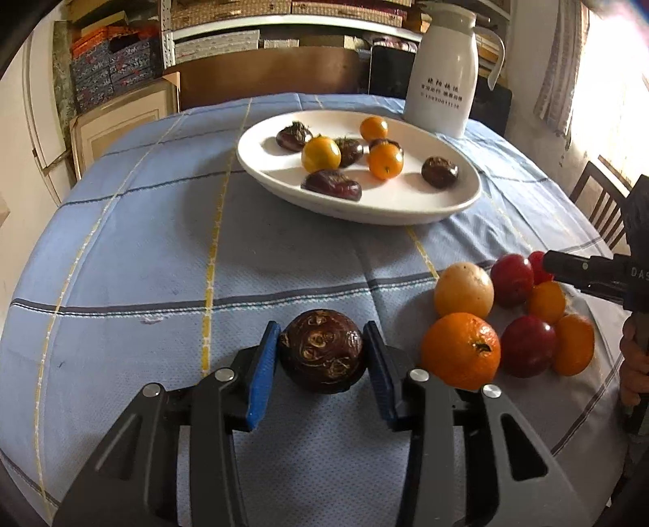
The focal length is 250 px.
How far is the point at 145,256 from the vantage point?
0.539 ft

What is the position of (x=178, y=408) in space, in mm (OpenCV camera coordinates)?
(-47, 47, 63)

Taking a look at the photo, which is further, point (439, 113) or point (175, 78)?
point (175, 78)

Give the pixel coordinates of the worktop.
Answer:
(162,251)

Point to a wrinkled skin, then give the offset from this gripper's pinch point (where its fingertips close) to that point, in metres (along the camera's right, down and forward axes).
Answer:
(321, 351), offset (0.000, 0.000, -0.031)

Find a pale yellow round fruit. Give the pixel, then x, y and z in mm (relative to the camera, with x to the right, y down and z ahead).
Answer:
(464, 289), at (84, 13, 128)

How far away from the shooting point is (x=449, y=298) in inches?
5.20

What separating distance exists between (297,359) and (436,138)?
32.0 cm

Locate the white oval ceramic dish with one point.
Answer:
[466,199]

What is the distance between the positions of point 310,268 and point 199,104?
44.10 inches

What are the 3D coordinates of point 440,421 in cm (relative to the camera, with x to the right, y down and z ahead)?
(3.4, 4.4, 5.4)

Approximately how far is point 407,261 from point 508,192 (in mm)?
259

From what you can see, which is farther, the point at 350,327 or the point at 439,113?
the point at 439,113

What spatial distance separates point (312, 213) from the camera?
0.20 m

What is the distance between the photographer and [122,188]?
0.753 feet

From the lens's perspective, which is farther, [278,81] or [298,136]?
[278,81]

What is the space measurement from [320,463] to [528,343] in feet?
0.42

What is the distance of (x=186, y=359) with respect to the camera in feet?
0.39

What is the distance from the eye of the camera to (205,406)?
0.198 ft

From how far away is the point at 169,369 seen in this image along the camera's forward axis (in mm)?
113

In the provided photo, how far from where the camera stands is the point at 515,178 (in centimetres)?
32.0
